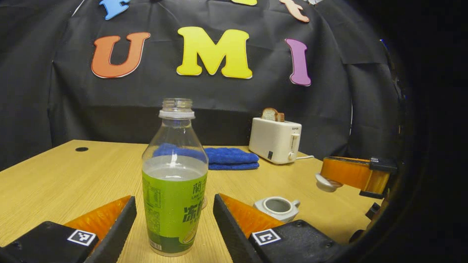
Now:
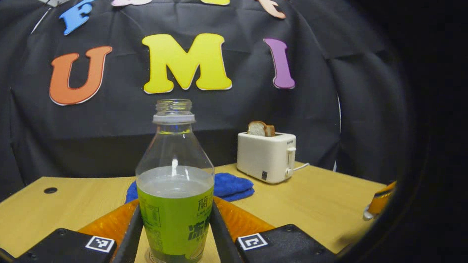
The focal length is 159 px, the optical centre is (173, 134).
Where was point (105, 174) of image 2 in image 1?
[133, 140]
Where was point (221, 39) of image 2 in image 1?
[246, 35]
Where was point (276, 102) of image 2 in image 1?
[291, 95]
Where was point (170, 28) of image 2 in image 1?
[202, 22]
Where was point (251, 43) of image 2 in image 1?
[274, 41]
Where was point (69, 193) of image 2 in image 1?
[98, 153]
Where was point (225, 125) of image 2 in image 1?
[241, 109]
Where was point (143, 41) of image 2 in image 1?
[178, 31]
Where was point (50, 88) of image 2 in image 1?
[92, 63]
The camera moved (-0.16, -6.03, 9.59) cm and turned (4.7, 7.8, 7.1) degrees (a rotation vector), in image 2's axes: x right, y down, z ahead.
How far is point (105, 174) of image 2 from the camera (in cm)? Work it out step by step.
In image 1: (133, 140)
Lens distortion: too large to triangulate
Depth by eye ≈ 53.6 cm
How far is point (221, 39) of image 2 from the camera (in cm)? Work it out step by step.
In image 1: (246, 35)
Lens distortion: too large to triangulate
Depth by eye ≈ 55.0 cm
